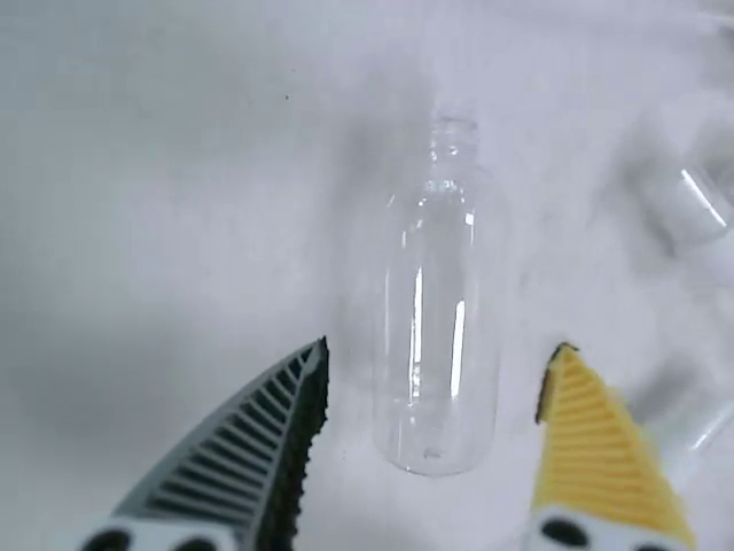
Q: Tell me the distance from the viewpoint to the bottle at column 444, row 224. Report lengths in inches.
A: Looks like 6.9 inches.
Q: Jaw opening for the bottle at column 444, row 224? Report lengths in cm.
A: Best guess: 4.3 centimetres.
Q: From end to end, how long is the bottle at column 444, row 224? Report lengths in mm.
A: That's around 136 millimetres.
